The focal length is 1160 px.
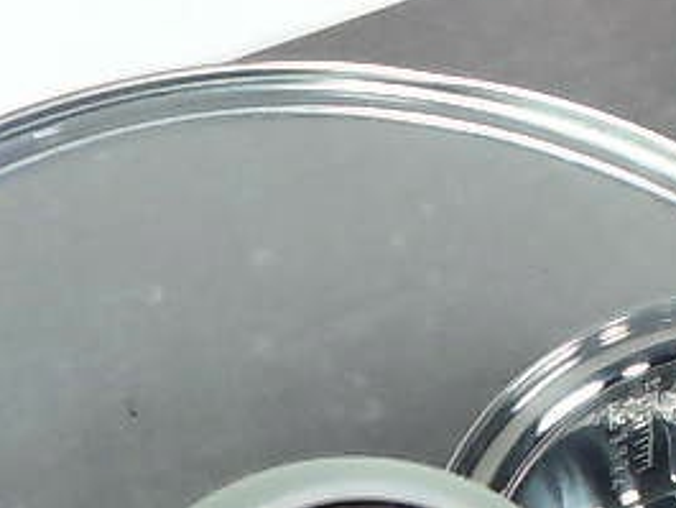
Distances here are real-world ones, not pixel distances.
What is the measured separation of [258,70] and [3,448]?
0.253 ft

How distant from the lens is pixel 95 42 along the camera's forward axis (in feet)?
2.591

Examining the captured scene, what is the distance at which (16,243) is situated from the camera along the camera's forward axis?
0.201 m

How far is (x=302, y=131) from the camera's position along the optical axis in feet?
0.673

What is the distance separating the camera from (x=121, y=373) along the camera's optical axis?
19.5 cm

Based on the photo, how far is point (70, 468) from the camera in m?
0.187

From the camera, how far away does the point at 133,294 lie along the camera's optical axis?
0.655ft

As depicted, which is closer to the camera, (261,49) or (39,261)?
(39,261)

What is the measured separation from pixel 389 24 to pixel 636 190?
0.662 meters

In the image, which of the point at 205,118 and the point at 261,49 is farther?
the point at 261,49

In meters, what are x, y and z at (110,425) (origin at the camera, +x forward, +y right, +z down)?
(0.191, -0.038, 0.028)

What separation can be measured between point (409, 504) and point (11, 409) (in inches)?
3.97

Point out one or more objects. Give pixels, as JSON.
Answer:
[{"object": "lid", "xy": [36, 391]}]

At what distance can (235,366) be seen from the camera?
7.75 inches

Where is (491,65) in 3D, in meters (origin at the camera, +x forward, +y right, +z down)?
(0.779, 0.101, -0.124)

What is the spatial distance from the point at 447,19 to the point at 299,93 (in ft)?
2.114

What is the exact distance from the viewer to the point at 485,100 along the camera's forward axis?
0.654ft
